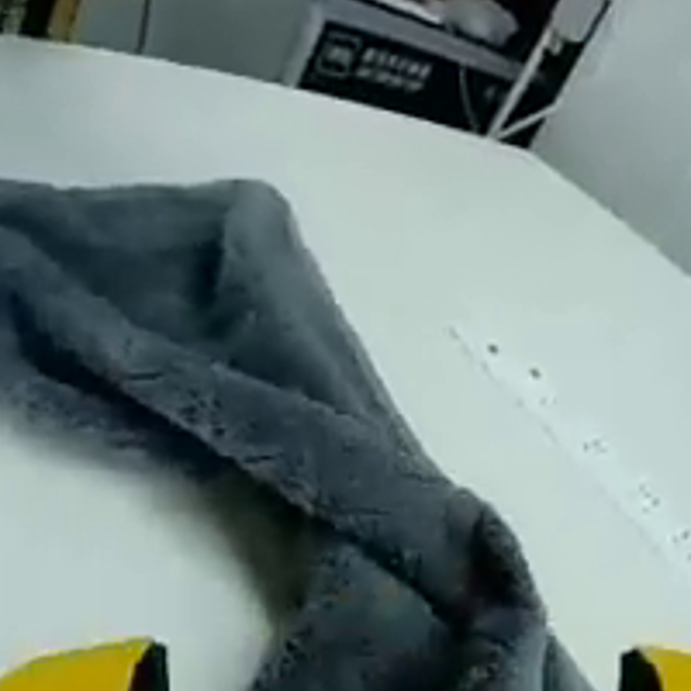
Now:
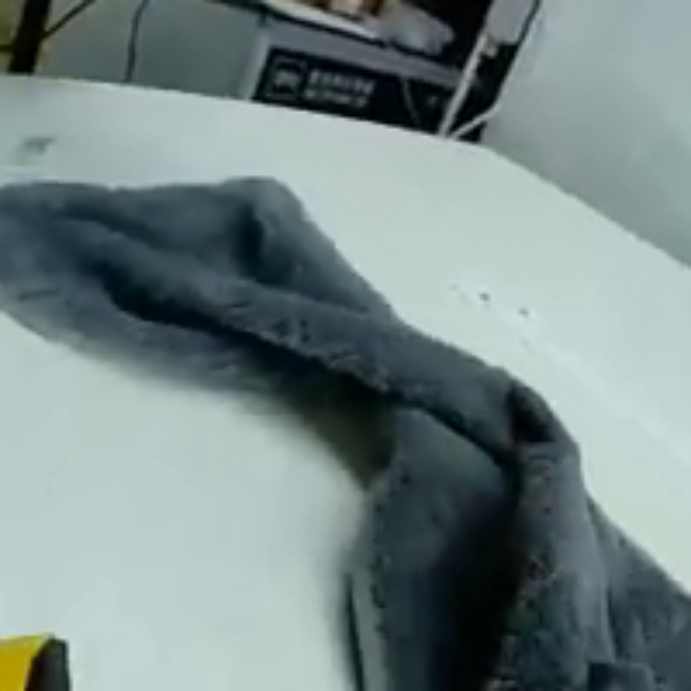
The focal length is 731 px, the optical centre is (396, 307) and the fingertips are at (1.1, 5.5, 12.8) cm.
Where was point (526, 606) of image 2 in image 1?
out of view
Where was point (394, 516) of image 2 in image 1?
out of view
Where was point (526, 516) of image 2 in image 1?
out of view
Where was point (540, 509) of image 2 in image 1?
out of view
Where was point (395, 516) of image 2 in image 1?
out of view
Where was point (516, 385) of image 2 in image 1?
[486, 514]
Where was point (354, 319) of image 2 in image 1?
[291, 405]
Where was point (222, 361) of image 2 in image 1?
[124, 440]
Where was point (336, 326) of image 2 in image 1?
[263, 416]
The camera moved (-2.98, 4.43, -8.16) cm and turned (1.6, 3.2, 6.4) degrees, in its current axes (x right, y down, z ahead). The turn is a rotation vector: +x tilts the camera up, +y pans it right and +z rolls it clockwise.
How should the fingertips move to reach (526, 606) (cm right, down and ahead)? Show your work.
In image 1: out of view, so can't triangulate
Depth by eye ≈ 21.7 cm
Right of the camera ≈ 4.2 cm
Down from the camera ≈ 9.6 cm
Offset = (right, down, depth) − fingertips = (4.2, 9.6, 21.7) − (1.1, 5.5, 12.8) = (3.1, 4.1, 8.9) cm
If I closed now, would that point be between the fingertips? no
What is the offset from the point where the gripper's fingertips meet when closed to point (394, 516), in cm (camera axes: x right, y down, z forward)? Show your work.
In image 1: out of view, so can't triangulate
Depth by eye ≈ 26.7 cm
Right of the camera ≈ -0.1 cm
Down from the camera ≈ 7.9 cm
Offset = (right, down, depth) − fingertips = (-0.1, 7.9, 26.7) − (1.1, 5.5, 12.8) = (-1.2, 2.4, 13.9) cm
If I closed now, would that point be between the fingertips? no
